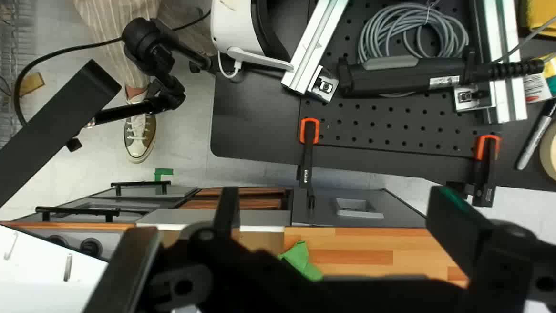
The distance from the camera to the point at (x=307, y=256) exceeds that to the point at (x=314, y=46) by 0.23 metres.
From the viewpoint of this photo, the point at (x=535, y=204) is 1.34 metres away.
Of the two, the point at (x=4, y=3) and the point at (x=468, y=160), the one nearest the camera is the point at (x=468, y=160).
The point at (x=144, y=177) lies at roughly 1.44 metres from the camera.
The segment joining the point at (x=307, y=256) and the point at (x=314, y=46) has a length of 0.43 metres.
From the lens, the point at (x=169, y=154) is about 1.44 metres away.
